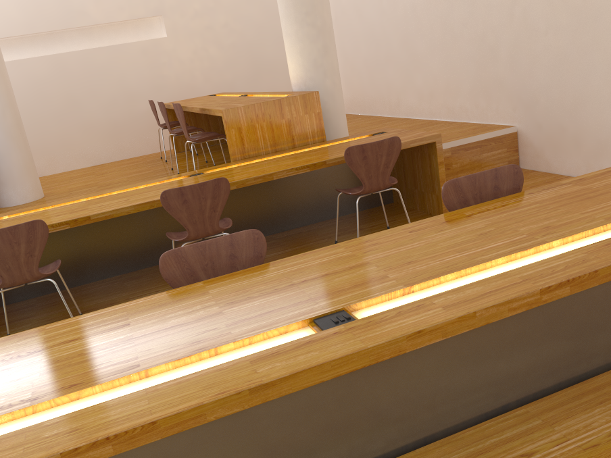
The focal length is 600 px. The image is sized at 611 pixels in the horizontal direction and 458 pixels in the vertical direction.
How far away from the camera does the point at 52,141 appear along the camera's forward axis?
730cm

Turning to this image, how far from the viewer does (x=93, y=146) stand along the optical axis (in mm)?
7475

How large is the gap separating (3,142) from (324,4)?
10.2ft

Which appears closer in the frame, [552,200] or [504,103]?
[552,200]

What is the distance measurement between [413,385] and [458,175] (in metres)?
3.88

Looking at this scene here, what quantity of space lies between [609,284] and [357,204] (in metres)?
2.18

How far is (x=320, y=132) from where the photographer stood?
460 cm

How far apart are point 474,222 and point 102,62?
6.36 metres

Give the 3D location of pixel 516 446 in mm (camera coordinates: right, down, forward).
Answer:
(503, 521, 1431)

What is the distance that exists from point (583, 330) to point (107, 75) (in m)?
6.91

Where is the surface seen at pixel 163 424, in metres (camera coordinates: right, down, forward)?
(-0.29, 0.40, 1.24)

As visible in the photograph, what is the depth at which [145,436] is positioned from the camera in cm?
123

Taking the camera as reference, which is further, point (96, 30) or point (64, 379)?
point (96, 30)

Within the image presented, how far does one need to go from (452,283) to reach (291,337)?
494 millimetres

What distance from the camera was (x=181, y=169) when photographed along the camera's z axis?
6.03m

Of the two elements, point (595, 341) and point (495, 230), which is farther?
point (495, 230)

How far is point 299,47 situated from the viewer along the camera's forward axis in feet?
16.1

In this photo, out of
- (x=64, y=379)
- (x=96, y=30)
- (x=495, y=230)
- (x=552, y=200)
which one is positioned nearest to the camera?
(x=64, y=379)

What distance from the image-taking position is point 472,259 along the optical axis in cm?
178

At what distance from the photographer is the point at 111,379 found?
1.43 meters

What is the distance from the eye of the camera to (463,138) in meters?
5.04

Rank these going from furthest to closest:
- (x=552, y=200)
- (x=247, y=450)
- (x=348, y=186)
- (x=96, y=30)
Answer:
(x=96, y=30), (x=348, y=186), (x=552, y=200), (x=247, y=450)

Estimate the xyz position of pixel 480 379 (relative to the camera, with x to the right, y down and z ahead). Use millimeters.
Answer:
(446, 384, 1529)
